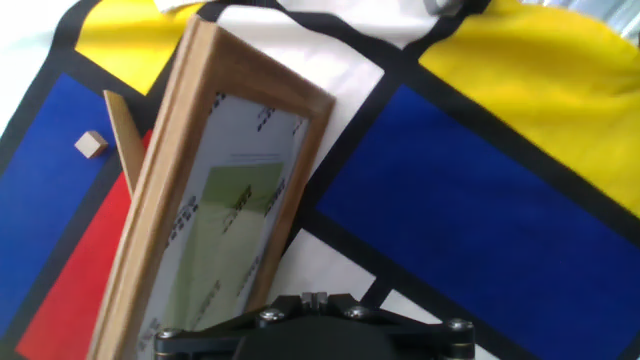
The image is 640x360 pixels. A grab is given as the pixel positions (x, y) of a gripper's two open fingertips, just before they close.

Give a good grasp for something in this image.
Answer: [[79, 158], [108, 130]]

